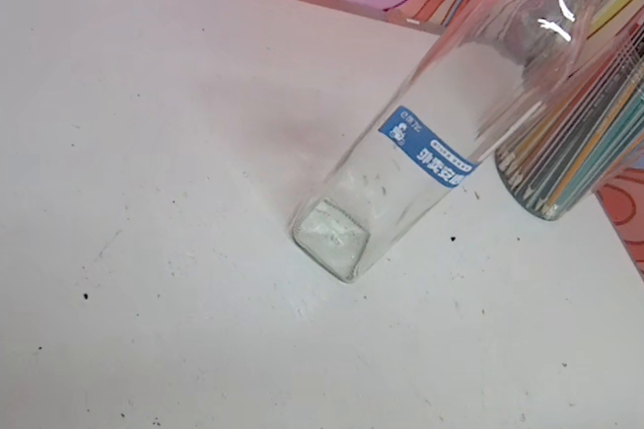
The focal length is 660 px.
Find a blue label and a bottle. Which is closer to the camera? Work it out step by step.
Blue label: pixel (405, 131), depth ≈ 33.9 cm
Bottle: pixel (504, 53), depth ≈ 30.4 cm
Depths: 30.4 < 33.9
Closer: bottle
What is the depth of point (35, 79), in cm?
38.0
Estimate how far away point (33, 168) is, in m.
0.35
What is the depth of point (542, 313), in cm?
52.3
